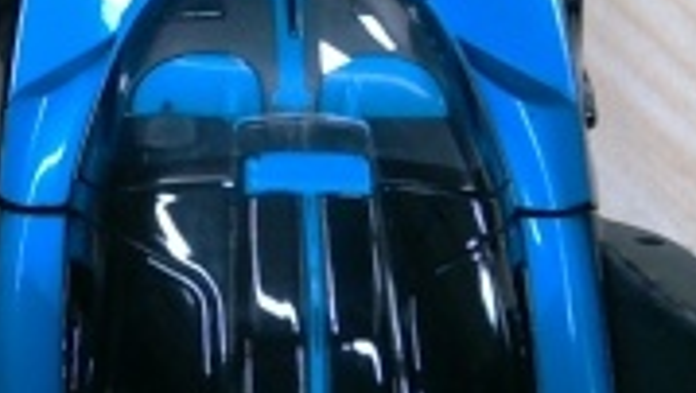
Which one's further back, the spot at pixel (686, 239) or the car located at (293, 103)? spot at pixel (686, 239)
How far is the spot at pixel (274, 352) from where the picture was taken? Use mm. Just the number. 70
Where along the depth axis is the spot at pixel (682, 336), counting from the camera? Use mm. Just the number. 75
